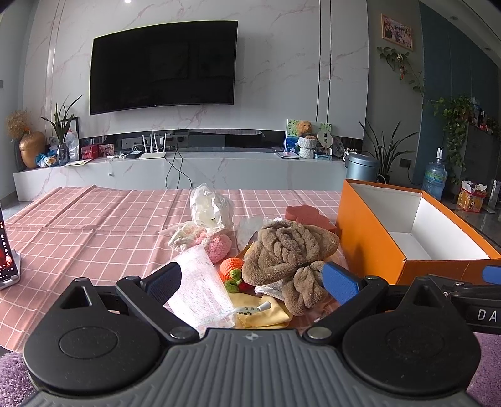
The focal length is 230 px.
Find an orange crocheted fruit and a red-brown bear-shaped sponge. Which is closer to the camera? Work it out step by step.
Orange crocheted fruit: pixel (232, 263), depth ≈ 31.4 cm
Red-brown bear-shaped sponge: pixel (305, 213), depth ≈ 48.7 cm
Comparison: 31.4 < 48.7
Answer: orange crocheted fruit
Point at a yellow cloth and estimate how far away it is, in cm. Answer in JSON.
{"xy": [277, 317], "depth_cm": 25.4}
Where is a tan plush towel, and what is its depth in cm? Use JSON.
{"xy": [287, 252], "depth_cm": 27.2}
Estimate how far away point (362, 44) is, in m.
1.518
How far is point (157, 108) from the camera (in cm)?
163.0
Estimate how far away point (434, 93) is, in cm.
170.2
